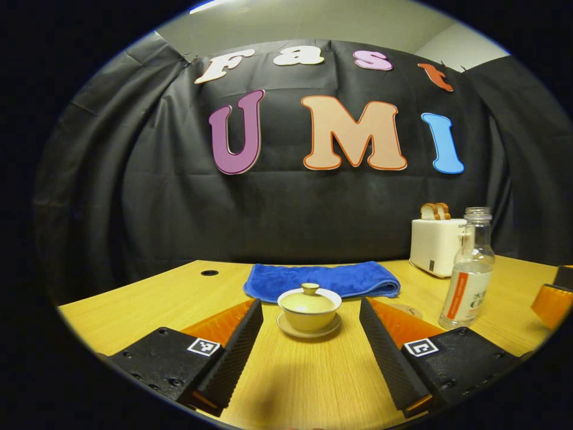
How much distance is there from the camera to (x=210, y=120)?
623 millimetres

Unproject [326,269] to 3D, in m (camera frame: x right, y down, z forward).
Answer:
(0.096, 0.152, 0.447)

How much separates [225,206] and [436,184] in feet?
2.413

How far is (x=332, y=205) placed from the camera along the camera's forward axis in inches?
22.49

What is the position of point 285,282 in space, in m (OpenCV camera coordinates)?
(-0.006, 0.161, 0.381)

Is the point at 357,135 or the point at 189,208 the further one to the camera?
the point at 189,208

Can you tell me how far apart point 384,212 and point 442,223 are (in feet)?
0.737

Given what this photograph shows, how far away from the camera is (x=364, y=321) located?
11.7cm

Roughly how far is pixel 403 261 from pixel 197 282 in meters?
0.630

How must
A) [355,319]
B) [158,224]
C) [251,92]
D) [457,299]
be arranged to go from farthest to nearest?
[158,224] → [251,92] → [355,319] → [457,299]

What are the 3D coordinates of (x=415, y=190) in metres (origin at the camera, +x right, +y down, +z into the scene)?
(0.415, -0.094, 0.516)

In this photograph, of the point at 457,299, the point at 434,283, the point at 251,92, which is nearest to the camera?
the point at 457,299

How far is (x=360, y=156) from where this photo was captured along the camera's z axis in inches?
21.02

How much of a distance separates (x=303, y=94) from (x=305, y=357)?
78.9cm

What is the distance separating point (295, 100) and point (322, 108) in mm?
114

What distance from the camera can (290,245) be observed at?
61.5cm

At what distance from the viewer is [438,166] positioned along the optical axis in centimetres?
48.3

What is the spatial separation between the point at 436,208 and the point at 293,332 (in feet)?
1.530

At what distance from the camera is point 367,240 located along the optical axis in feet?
1.851

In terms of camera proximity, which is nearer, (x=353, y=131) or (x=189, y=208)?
(x=353, y=131)

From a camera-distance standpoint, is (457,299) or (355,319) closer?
(457,299)

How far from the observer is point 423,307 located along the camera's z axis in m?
0.227

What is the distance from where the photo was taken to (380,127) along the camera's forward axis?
20.25 inches
